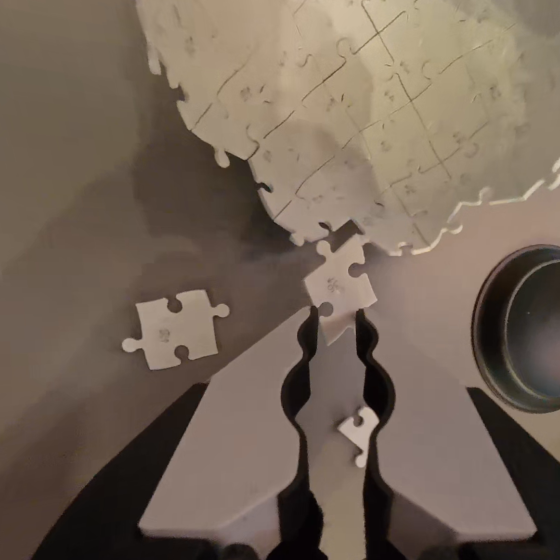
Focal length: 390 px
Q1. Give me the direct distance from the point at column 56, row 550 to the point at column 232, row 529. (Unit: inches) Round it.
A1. About 1 inch, straight-line.

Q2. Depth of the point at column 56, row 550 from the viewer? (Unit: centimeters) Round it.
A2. 6 centimeters or so.

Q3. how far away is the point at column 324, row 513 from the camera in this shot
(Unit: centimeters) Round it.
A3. The depth is 16 centimeters.

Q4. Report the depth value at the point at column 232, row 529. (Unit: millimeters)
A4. That's 59 millimeters.

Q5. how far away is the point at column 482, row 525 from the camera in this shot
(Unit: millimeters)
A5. It's 54 millimeters away.

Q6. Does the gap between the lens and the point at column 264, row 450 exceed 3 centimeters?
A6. yes

